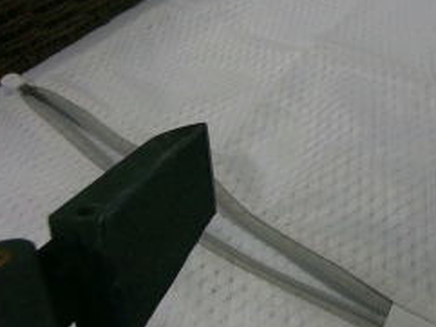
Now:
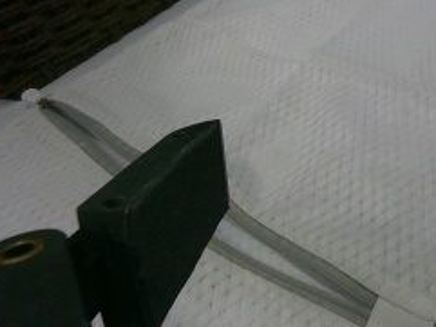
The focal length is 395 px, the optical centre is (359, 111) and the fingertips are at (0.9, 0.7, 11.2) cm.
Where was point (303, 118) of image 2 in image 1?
[306, 109]
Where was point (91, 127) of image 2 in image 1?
[77, 116]
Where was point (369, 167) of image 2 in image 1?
[379, 162]
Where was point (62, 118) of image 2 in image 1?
[45, 105]
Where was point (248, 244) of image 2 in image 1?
[251, 245]
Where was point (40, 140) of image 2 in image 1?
[22, 129]
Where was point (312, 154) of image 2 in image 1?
[317, 148]
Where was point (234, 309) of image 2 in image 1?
[237, 316]
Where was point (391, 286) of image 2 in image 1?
[407, 291]
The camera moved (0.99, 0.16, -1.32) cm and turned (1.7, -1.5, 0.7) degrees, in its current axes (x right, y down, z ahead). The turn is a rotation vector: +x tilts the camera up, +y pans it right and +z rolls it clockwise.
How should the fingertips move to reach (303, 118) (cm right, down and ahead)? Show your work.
In image 1: (306, 109)
Lens distortion: small
Without the rotation = (306, 109) rotated by (-1.7, 1.5, -0.7) degrees = (317, 121)
Shift in x = 317 - 303 = 14 px
Pixels from centre = 317 - 359 = -42 px
Depth = (focal length × move right - pixels from centre × move ahead) / shift = (395 × 0.99 - (-42) × (-1.32)) / 14 = (391.05 - 55.44) / 14 = 335.61 / 14 = 24.0 cm
Right of the camera = (x - centre x) × depth / focal length = (303 - 359) × 24.0 / 395 = -3.4 cm
Down from the camera = (y - centre y) × depth / focal length = (118 - 111) × 24.0 / 395 = 0.4 cm
From the fingertips = (right, down, depth) - fingertips = (-3.4, 0.4, 24.0) - (0.9, 0.7, 11.2) = (-4.3, -0.3, 12.8) cm
Is that point where the fingertips would close? no
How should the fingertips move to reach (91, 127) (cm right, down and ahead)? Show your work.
In image 1: (77, 116)
Lens distortion: small
Without the rotation = (77, 116) rotated by (-1.7, 1.5, -0.7) degrees = (92, 131)
Shift in y = 131 - 127 = 4 px, too small to triangulate
Depth ≈ 24.2 cm
Right of the camera ≈ -16.6 cm
Down from the camera ≈ 1.0 cm
From the fingertips = (right, down, depth) - fingertips = (-16.6, 1.0, 24.2) - (0.9, 0.7, 11.2) = (-17.5, 0.3, 13.0) cm
Is that point where the fingertips would close? no
